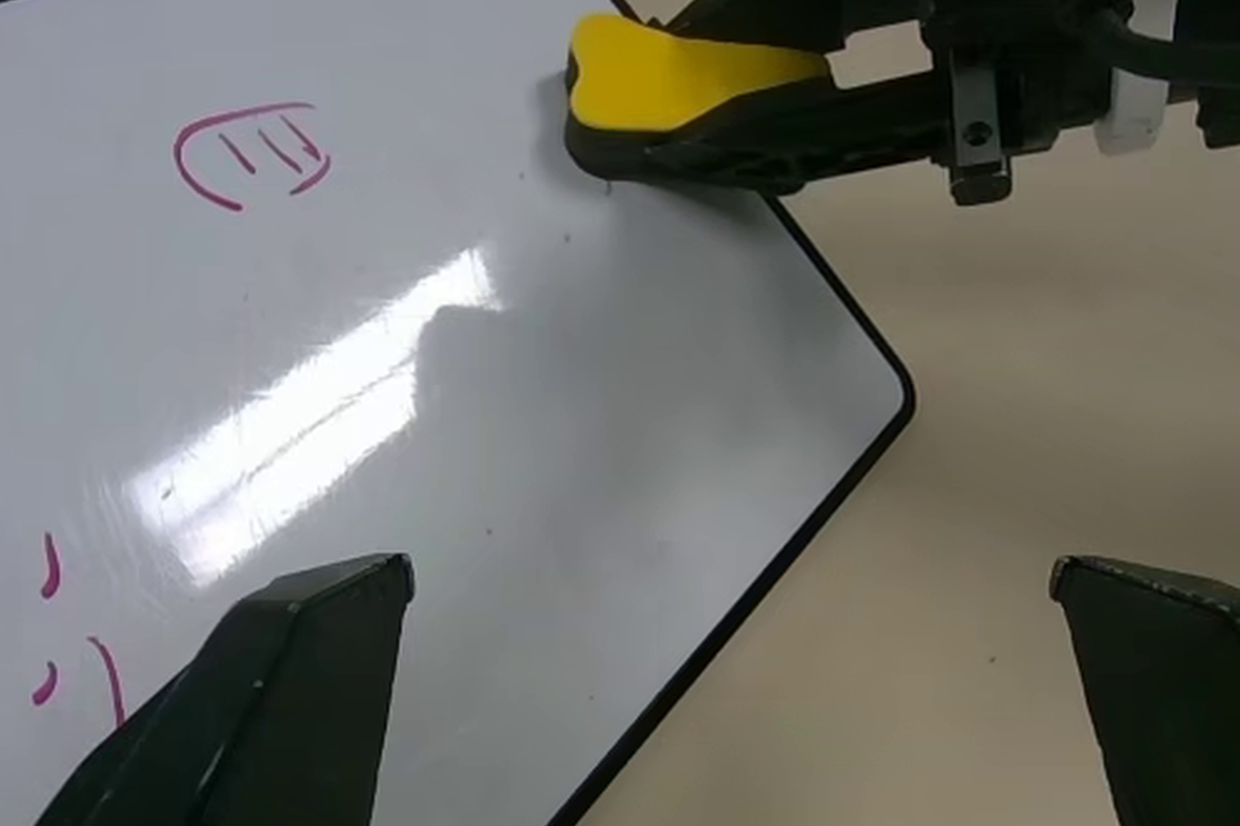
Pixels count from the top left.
Along its longest axis, the pink drawing seen at (241, 130) measures 1.2 inches.
